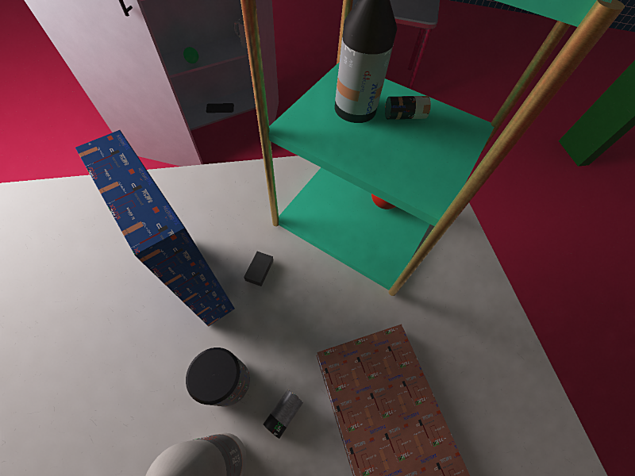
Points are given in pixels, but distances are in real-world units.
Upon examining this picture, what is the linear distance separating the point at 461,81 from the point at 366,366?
84.65 inches

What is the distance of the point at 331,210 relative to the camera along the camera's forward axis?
69.3cm

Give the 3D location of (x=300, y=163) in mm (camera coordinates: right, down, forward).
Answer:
(-43, -187, 778)

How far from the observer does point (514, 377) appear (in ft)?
1.811

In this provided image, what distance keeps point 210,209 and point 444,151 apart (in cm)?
49.4

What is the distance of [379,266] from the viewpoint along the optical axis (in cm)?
63.1

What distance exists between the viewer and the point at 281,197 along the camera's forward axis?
72.4 cm

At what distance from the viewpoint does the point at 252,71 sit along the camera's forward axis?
0.376 metres

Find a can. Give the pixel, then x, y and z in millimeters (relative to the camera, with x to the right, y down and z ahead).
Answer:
(217, 378), at (-139, 194, 428)

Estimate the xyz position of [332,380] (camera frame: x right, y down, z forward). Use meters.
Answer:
(0.025, 0.233, 0.507)

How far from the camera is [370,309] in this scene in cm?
60.0

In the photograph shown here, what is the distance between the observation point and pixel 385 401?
495mm

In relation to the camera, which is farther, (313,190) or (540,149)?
(540,149)

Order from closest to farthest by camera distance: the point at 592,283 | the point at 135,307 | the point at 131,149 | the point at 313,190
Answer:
the point at 131,149, the point at 135,307, the point at 313,190, the point at 592,283

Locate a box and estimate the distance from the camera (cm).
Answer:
(153, 226), 33.2 cm

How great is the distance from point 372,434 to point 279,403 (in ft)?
0.496

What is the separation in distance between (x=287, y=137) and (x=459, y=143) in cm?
25.9

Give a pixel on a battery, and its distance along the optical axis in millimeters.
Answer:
[282, 413], 478 millimeters

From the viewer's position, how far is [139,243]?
12.64 inches

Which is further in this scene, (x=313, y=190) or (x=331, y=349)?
(x=313, y=190)
